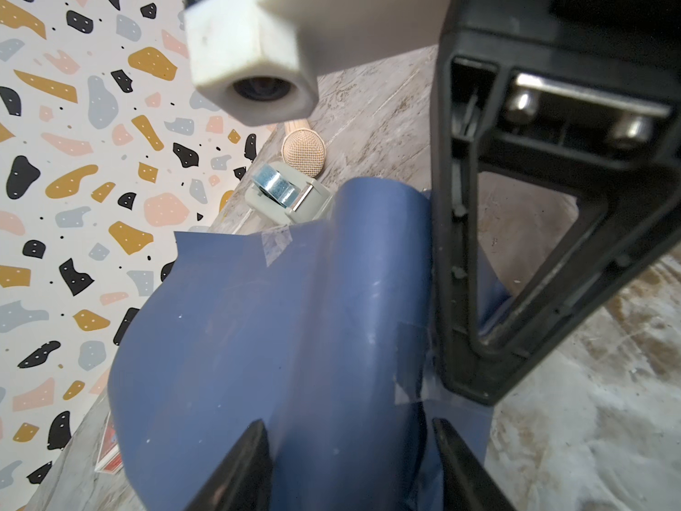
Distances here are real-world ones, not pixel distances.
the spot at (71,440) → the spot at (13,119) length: 38.3 centimeters.
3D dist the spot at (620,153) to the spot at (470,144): 3.1 centimeters.
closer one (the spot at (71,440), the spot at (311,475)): The spot at (311,475).
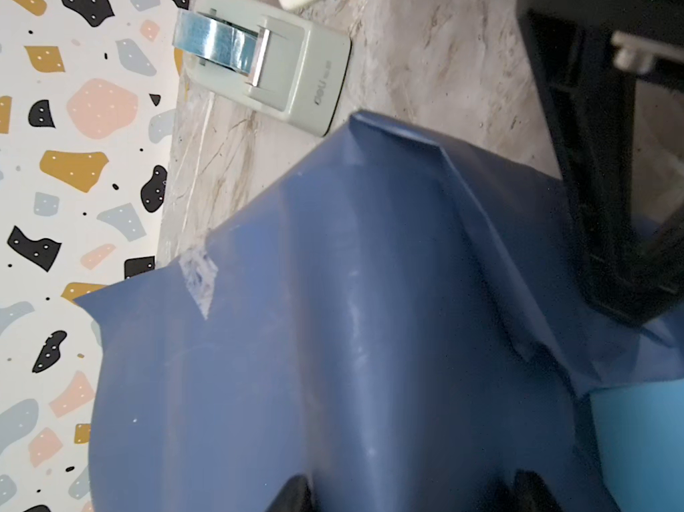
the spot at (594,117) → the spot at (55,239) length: 54.8 centimeters.
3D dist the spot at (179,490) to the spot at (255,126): 23.4 centimeters.
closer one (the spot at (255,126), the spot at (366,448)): The spot at (366,448).
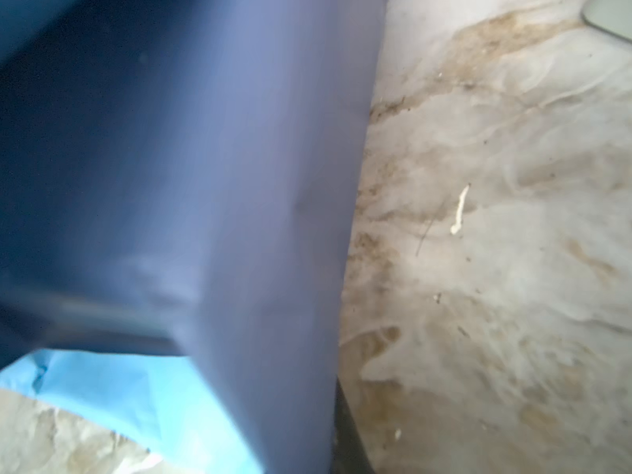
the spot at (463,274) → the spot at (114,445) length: 16.2 centimeters.
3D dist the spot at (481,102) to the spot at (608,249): 6.6 centimeters.
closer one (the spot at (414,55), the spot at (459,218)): The spot at (459,218).
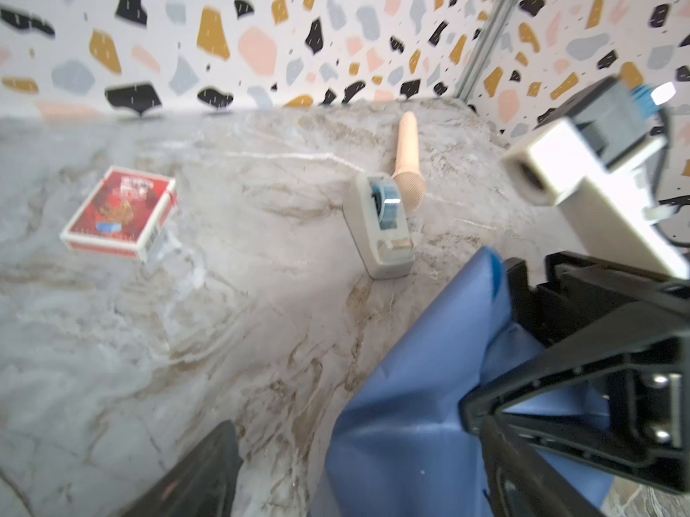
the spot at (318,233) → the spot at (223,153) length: 16.3 centimeters.
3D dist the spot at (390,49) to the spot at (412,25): 5.1 centimeters.
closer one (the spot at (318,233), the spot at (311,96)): The spot at (318,233).
